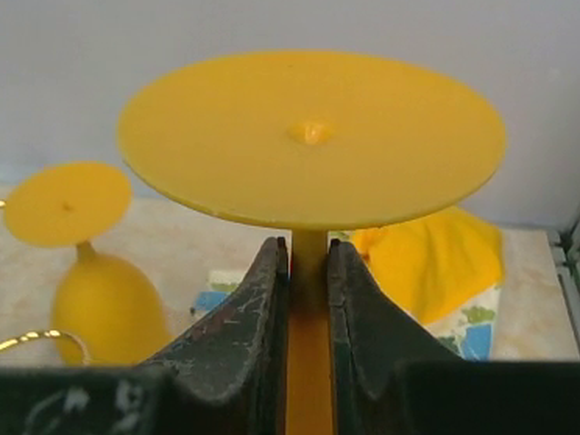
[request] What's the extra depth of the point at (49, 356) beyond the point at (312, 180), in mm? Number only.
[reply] 497
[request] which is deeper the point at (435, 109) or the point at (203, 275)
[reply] point at (203, 275)
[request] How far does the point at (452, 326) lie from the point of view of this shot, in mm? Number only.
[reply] 584
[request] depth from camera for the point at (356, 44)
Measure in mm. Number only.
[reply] 590
